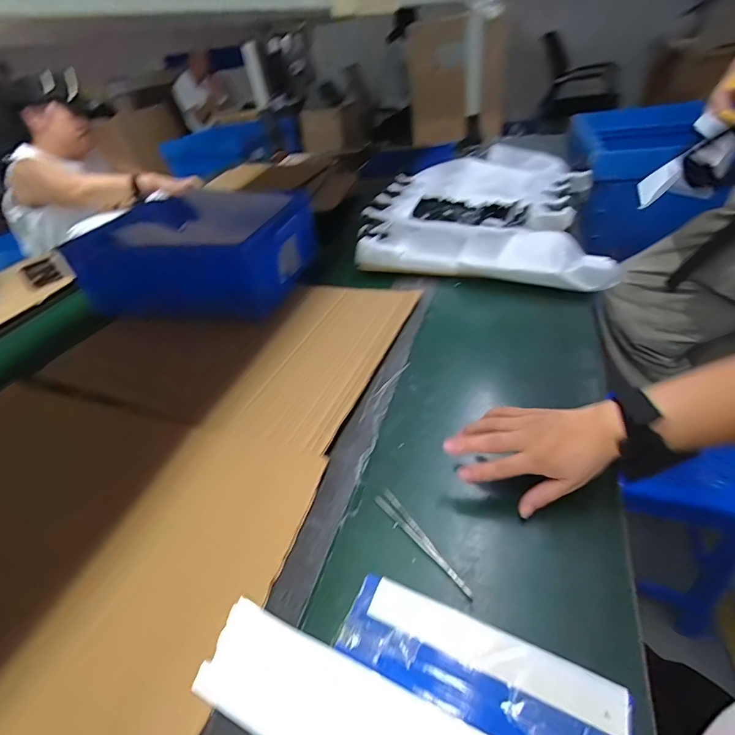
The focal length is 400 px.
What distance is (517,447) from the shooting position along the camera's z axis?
15.26 inches

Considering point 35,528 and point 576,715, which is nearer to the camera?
point 576,715

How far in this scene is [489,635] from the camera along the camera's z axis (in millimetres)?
317

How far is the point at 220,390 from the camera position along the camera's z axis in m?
0.814

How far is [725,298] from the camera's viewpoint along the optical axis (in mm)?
793

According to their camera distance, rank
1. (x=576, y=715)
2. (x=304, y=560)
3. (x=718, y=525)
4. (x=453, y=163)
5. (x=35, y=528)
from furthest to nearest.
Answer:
1. (x=453, y=163)
2. (x=718, y=525)
3. (x=35, y=528)
4. (x=304, y=560)
5. (x=576, y=715)

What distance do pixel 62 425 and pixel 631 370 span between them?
1.228 meters

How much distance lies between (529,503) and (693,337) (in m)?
0.774

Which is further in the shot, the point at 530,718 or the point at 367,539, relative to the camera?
the point at 367,539

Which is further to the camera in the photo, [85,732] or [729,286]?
[729,286]

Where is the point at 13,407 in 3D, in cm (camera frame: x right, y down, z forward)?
(-61.9, 6.9, 69.9)

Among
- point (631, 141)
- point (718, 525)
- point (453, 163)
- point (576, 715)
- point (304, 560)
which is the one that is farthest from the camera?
point (631, 141)

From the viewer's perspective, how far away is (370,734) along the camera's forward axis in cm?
27.9

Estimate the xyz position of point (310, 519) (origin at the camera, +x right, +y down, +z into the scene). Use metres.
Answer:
(-0.059, 0.158, 0.417)

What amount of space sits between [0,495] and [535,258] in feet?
3.131

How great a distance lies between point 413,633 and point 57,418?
2.410 feet

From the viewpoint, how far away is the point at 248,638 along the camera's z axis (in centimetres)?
33.2

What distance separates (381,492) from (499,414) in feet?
0.491

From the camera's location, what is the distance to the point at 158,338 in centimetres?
80.0

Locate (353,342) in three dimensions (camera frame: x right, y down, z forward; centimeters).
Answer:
(-2.5, -4.3, 68.6)

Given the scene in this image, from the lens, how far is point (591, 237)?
45.48 inches

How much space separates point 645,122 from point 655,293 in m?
0.868

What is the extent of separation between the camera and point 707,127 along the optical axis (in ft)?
2.028
